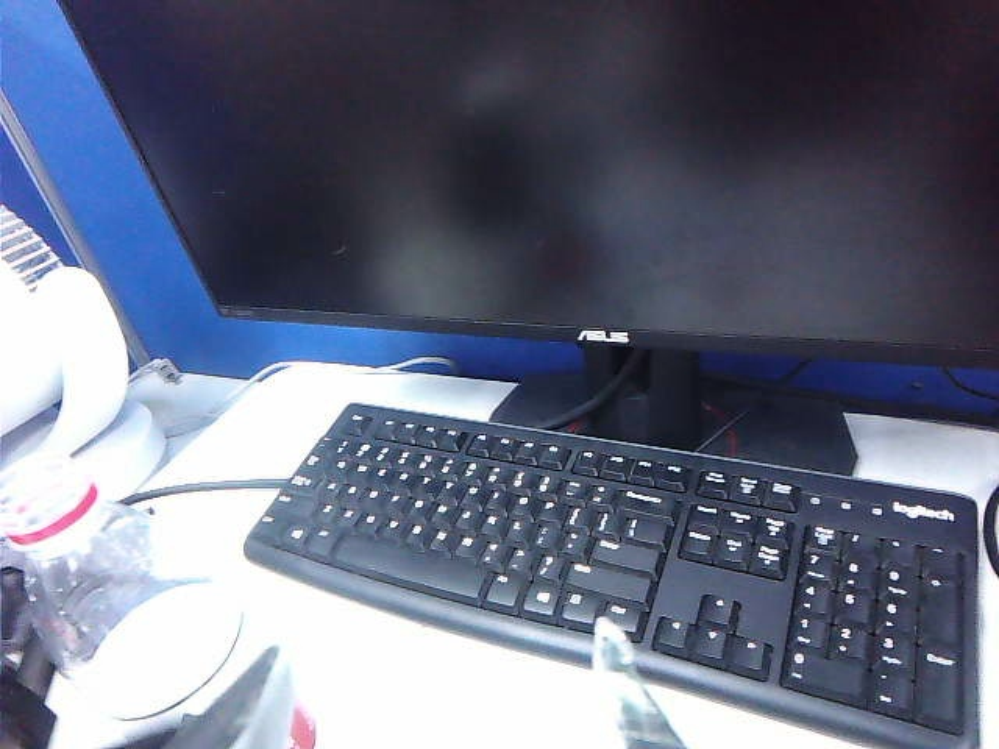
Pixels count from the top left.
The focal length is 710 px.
<question>What is the distance between the camera and the bottle seen at (63, 554)? Round it. Reply in plain English.</question>
<answer>The bottle seen at (63, 554) sits about 0.26 m away.</answer>
<question>Relative to the gripper, how far over to the left or right is the bottle seen at (63, 554)? Round it. Reply in plain English.</question>
<answer>Estimate: 0.16 m to the left.</answer>
